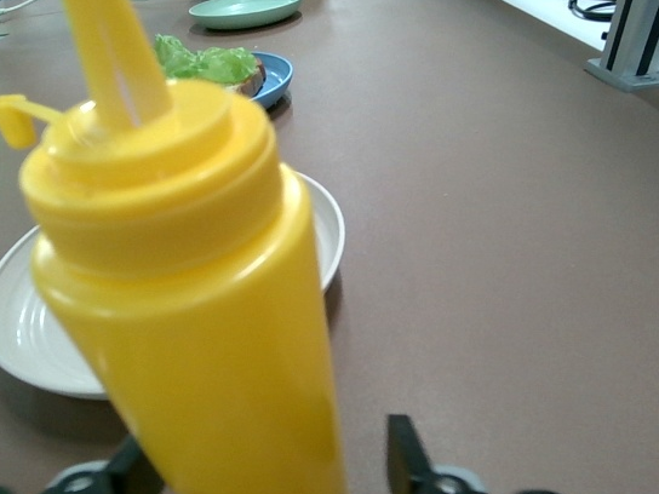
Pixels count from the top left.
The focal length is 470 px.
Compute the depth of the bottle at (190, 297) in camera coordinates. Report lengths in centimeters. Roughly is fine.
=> Around 6 cm.
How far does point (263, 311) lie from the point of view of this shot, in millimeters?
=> Around 68 mm.
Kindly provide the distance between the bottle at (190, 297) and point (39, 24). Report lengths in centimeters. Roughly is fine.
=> Around 119 cm.
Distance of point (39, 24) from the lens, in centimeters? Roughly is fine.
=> Around 97 cm.
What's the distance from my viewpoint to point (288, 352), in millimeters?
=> Around 76 mm.
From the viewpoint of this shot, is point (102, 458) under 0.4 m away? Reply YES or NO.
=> YES.
